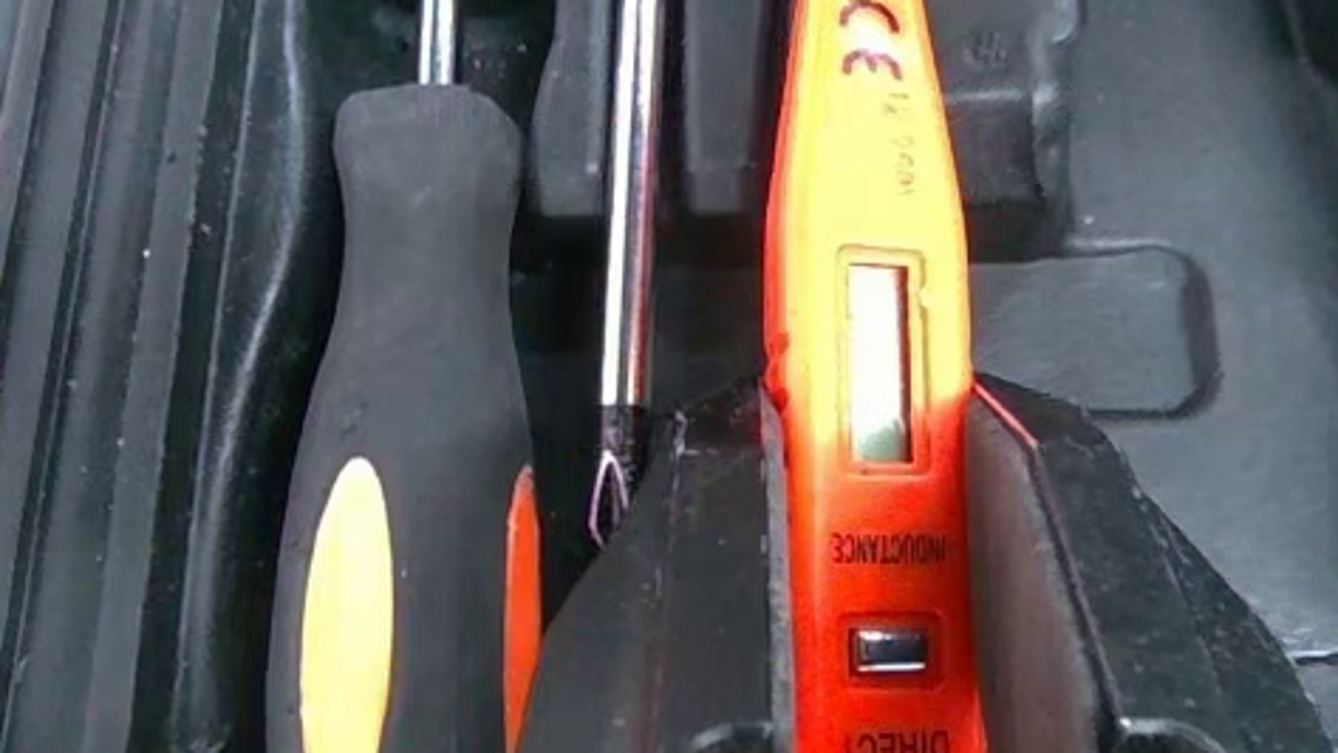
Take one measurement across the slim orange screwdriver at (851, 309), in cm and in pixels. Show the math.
Physical span ≈ 1.7 cm
Edge pixels: (768, 312), (968, 305)
Span in pixels = √((968 - 768)² + (312 - 305)²) = 200 px
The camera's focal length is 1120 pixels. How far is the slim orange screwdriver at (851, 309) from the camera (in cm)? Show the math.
Depth = focal length · physical span / span in pixels = 1120 · 1.7 / 200 = 9.5 cm
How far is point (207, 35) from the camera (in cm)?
10.9
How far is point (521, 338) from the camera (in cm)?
12.0
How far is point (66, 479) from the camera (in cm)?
9.8
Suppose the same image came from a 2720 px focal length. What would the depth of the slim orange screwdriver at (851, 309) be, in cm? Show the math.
Depth = focal length · physical span / span in pixels = 2720 · 1.7 / 200 = 23.1 cm
